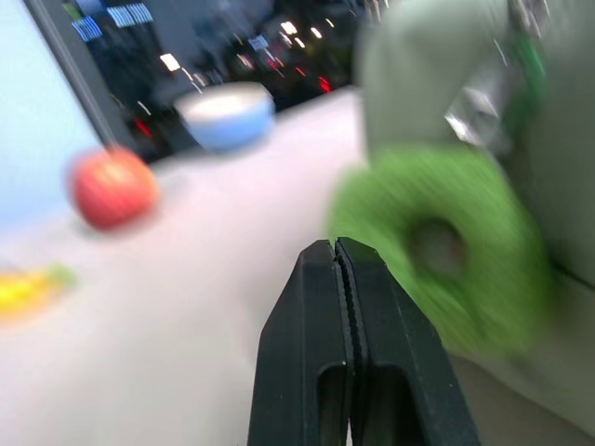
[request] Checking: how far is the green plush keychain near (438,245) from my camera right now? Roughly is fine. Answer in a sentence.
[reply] Seen from the camera, the green plush keychain near (438,245) lies at a depth of 10 centimetres.
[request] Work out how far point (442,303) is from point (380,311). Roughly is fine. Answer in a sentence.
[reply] The distance of point (442,303) from point (380,311) is about 5 centimetres.
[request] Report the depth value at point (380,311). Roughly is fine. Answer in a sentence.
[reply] Relative to the camera, point (380,311) sits at a depth of 7 centimetres.
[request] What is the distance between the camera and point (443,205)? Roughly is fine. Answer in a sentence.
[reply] Measured from the camera, point (443,205) is 9 centimetres away.
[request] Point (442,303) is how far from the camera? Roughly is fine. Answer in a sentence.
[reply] Seen from the camera, point (442,303) lies at a depth of 10 centimetres.
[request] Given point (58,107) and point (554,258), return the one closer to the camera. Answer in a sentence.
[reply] Of the two, point (58,107) and point (554,258), the one nearest the camera is point (554,258).
